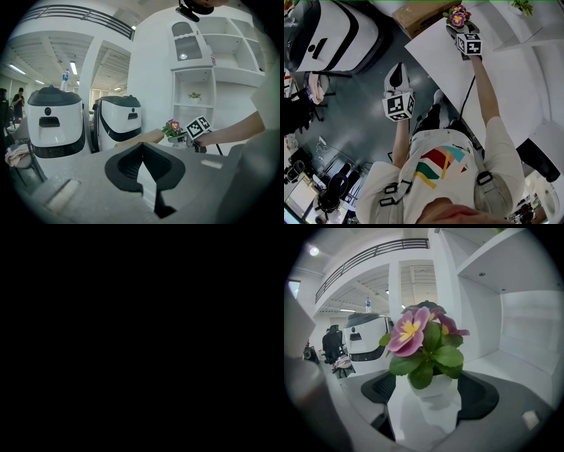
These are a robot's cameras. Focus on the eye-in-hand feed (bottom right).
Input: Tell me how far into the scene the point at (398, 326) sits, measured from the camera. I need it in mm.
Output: 79 mm
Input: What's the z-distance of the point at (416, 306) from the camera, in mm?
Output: 587 mm
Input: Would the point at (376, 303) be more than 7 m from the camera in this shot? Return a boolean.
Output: false
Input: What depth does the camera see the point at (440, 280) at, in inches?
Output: 33.7 in
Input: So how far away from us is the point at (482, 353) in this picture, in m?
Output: 0.174 m
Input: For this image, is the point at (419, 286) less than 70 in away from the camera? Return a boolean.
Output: false
